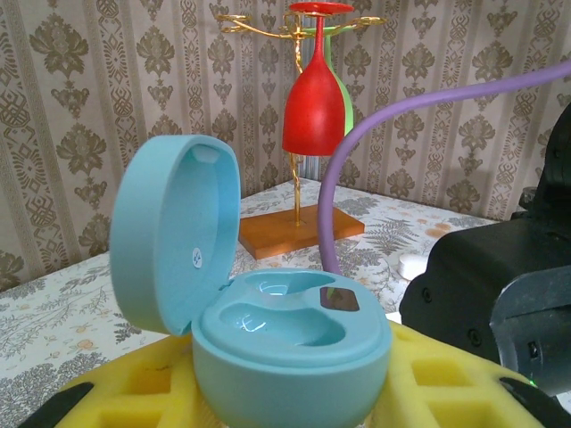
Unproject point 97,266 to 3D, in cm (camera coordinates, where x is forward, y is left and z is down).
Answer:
(50.5, 27.9, 7.5)

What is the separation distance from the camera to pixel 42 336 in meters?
0.370

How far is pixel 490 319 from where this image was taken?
4.67 inches

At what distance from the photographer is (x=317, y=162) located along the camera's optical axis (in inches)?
37.55

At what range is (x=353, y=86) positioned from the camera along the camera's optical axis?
83.4 centimetres

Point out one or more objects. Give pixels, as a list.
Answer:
- light-blue charging case (290, 342)

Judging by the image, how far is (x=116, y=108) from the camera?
1.712 ft

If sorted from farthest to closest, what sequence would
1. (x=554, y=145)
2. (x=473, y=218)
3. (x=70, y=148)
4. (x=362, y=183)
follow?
(x=362, y=183)
(x=473, y=218)
(x=70, y=148)
(x=554, y=145)

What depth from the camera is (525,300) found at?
0.120 m

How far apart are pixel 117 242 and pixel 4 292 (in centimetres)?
52.5

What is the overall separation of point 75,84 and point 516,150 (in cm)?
76.5

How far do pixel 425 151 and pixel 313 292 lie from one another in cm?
77.7

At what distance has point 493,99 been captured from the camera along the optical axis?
26.40 inches

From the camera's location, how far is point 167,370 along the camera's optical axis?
66 millimetres

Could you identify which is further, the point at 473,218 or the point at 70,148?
the point at 473,218

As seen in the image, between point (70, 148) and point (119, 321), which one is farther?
point (70, 148)

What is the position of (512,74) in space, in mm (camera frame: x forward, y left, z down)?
(643, -419, -262)

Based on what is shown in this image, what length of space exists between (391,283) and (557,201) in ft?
1.039
